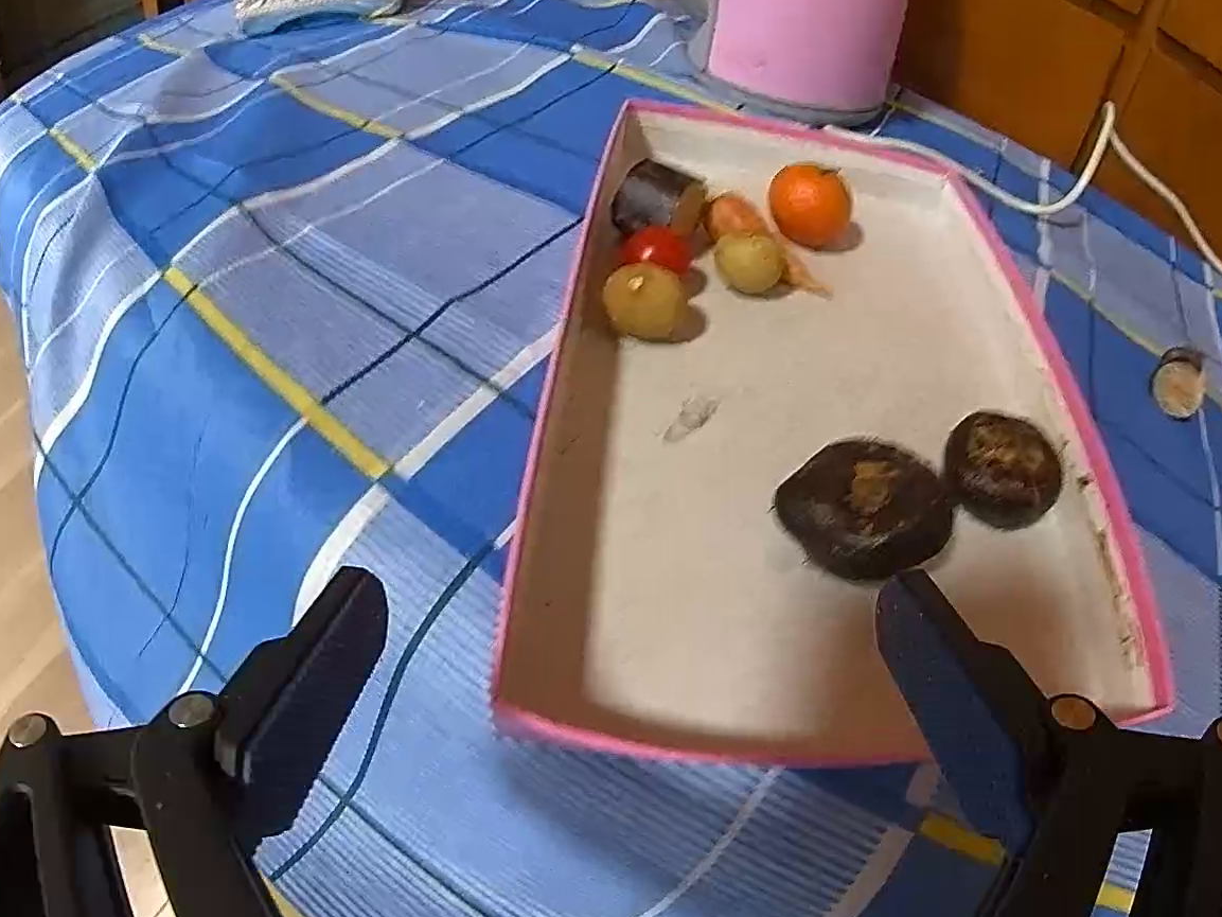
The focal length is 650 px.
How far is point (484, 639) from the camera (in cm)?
15.9
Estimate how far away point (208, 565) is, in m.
0.19
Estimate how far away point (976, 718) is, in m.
0.07
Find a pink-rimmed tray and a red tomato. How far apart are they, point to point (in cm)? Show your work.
Pink-rimmed tray: at (918, 312), depth ≈ 27.0 cm
Red tomato: at (654, 250), depth ≈ 23.8 cm
Offset in the image plane ≈ 12.1 cm
Depth offset = 27.0 - 23.8 = 3.2 cm
Distance = sqrt(offset in the image plane^2 + depth offset^2) = sqrt(12.1^2 + 3.2^2) = 12.5 cm
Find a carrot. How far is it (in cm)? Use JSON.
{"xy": [735, 215], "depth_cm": 26.6}
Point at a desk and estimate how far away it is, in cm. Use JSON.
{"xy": [264, 242], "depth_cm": 25.4}
